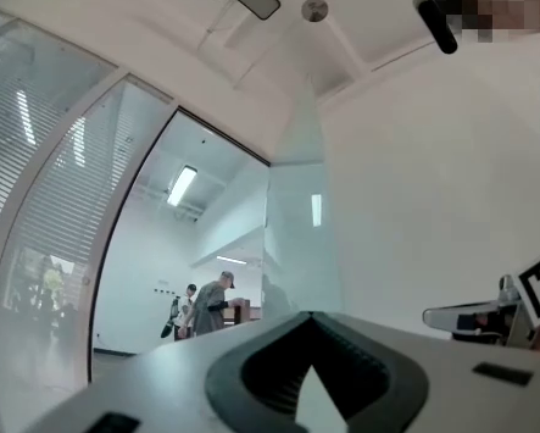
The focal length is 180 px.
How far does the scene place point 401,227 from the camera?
863mm

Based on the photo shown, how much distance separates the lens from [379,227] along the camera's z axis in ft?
3.19

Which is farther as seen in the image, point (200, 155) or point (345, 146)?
point (200, 155)

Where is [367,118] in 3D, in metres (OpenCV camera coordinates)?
(0.869, -0.936, 1.442)

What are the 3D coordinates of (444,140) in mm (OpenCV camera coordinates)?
(1082, -513, 798)

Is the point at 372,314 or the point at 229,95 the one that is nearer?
the point at 372,314

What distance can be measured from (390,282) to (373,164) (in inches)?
34.05

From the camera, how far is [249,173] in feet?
10.54

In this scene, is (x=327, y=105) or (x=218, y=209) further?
(x=218, y=209)

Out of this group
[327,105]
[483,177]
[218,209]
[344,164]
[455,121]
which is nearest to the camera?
[483,177]

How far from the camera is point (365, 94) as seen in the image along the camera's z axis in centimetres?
162.6

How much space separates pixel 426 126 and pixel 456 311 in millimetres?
1422

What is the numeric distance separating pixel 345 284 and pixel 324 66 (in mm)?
2556

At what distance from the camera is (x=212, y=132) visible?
1.35 meters

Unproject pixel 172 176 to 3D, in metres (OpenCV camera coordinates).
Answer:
(-1.989, -0.804, 3.648)

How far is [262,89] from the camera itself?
2.01 metres

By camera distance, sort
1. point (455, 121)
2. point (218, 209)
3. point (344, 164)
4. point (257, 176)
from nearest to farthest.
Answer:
point (455, 121) → point (344, 164) → point (257, 176) → point (218, 209)

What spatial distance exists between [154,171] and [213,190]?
50.13 inches

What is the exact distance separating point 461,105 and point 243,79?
2.07 m

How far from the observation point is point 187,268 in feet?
13.06

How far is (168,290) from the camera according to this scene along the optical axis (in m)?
3.53

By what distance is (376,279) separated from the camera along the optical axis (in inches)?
34.33

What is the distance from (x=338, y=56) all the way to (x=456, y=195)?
196.6cm
